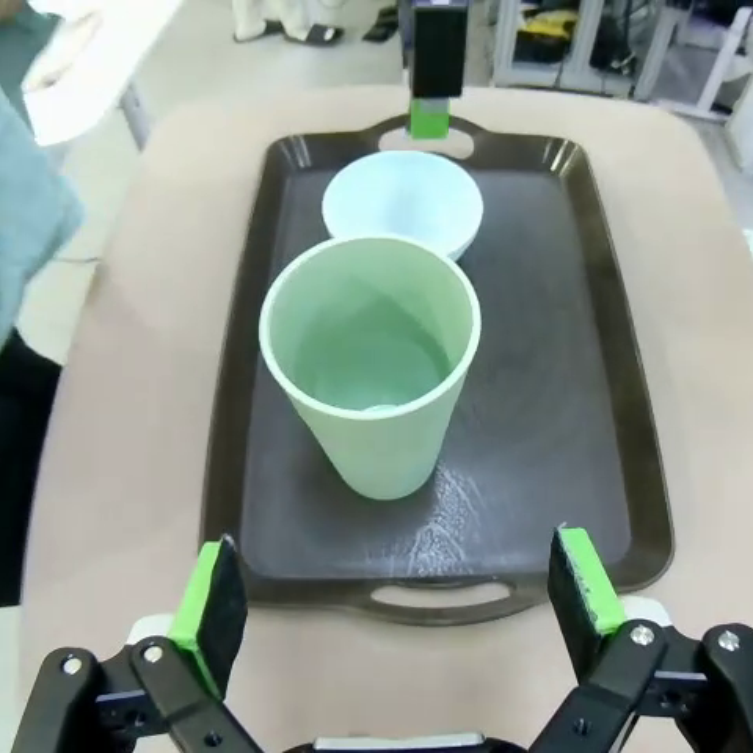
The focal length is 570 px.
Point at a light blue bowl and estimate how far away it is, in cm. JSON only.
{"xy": [402, 204], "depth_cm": 40.8}
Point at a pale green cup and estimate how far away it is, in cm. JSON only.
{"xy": [369, 361], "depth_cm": 32.0}
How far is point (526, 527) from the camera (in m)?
0.351
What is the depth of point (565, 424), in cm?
38.5
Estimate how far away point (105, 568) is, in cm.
32.2
